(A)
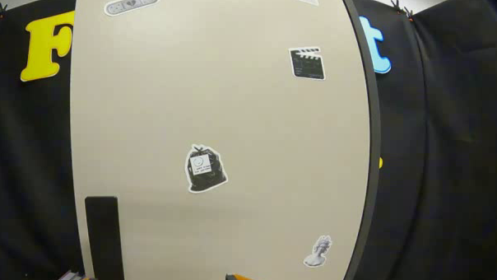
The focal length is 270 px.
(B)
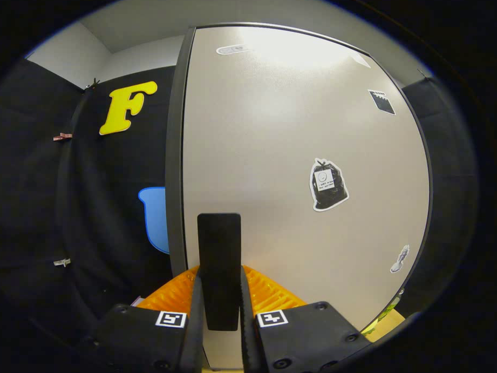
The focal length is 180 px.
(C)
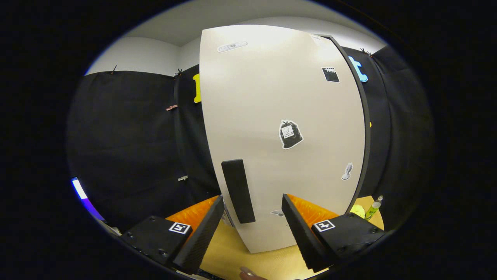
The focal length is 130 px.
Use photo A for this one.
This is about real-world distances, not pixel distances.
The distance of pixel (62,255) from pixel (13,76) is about 761 mm.
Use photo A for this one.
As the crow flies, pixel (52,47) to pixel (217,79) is 776 mm.
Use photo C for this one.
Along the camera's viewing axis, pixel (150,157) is 653 mm out.
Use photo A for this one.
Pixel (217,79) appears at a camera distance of 255 mm.
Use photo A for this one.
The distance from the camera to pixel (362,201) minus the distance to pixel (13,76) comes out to -348 mm.
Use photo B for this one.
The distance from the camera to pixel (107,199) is 516 mm.
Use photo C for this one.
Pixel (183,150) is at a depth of 895 mm.
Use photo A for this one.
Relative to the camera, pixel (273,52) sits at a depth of 273 mm.
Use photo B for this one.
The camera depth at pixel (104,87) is 530 mm.
